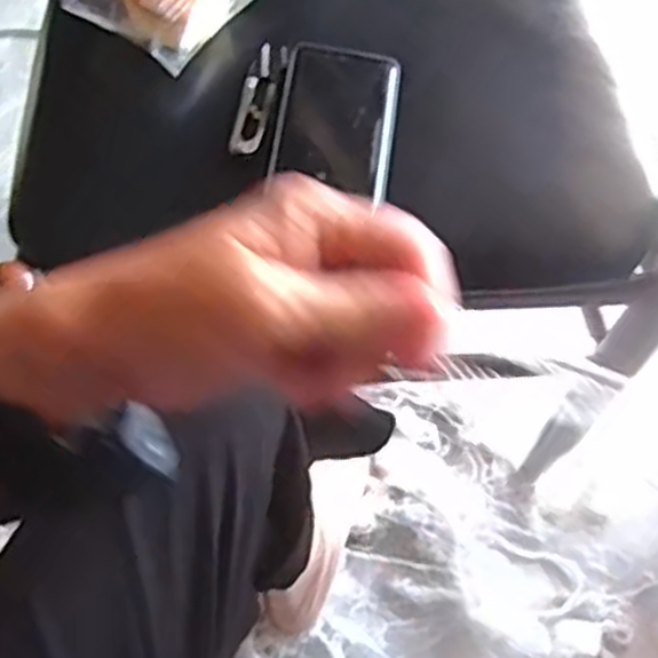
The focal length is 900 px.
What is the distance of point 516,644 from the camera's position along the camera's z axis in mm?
847

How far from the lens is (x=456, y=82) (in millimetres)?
640

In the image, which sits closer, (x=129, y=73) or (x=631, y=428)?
(x=129, y=73)

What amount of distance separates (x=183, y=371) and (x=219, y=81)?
414mm

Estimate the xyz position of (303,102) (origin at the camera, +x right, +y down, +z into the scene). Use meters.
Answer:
(-0.017, -0.150, 0.592)

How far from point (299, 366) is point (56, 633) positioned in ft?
0.80

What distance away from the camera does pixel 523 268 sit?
23.87 inches

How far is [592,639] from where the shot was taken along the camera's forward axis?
86.0cm

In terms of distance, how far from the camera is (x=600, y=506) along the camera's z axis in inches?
36.42

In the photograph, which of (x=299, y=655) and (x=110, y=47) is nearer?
(x=110, y=47)

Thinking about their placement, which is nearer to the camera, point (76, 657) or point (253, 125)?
point (76, 657)

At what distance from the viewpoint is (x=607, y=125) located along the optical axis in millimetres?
622

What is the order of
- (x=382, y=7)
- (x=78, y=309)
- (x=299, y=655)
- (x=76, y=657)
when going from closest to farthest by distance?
(x=78, y=309) < (x=76, y=657) < (x=382, y=7) < (x=299, y=655)

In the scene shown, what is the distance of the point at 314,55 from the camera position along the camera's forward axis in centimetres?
61.5

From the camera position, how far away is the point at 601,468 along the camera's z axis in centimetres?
92.5

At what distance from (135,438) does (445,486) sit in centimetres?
62.5

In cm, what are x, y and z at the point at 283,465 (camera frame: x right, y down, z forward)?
(-2.9, 8.5, 57.0)

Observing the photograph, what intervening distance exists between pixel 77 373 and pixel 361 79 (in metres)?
0.39

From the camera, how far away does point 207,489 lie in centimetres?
46.6

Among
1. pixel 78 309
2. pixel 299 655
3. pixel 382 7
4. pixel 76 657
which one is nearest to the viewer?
pixel 78 309

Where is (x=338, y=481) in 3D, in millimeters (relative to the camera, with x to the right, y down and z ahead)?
(9, 150, 899)

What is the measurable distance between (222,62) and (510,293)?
26.6cm

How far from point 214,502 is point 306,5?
38.5 cm
